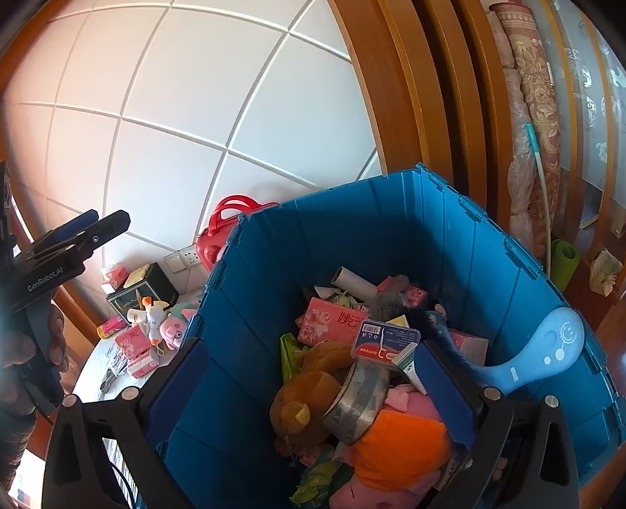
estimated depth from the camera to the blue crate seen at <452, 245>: 37.0 centimetres.
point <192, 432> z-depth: 18.1 centimetres.
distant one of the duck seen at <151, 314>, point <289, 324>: The duck seen at <151, 314>.
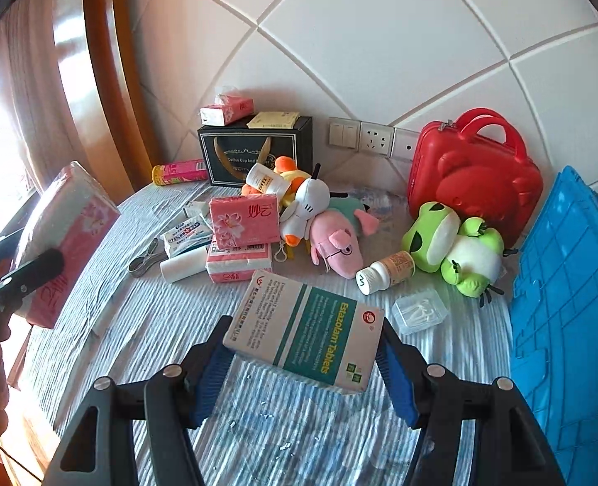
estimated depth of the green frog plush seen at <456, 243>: 41.1 centimetres.
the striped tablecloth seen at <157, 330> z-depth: 39.5 centimetres.
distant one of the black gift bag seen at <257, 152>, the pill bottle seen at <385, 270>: The black gift bag.
